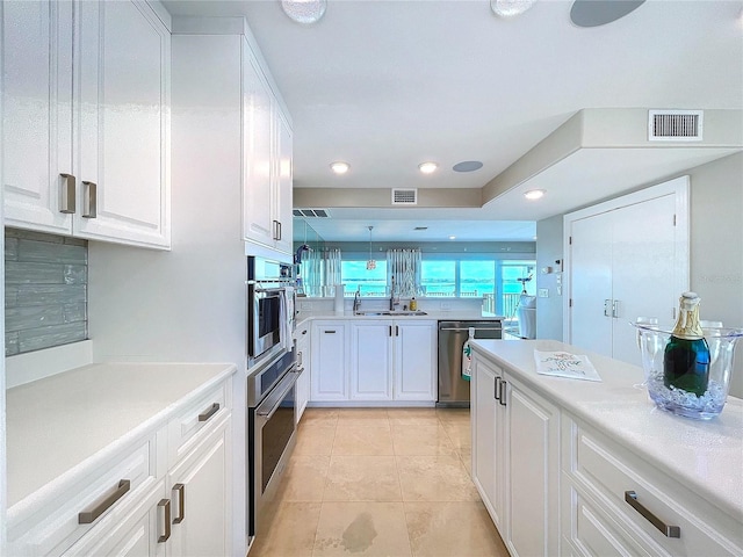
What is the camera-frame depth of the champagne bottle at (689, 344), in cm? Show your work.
Edges: (693, 293), (683, 392)
Real size parallel to the image plane ~ 26.5 cm
Size in the image = sqrt((693 - 683)**2 + (392 - 293)**2) = 100 px
Focal length ~ 340 px
Depth = focal length * real size / size in the image = 340 * 26.5 / 100 = 90.1 cm
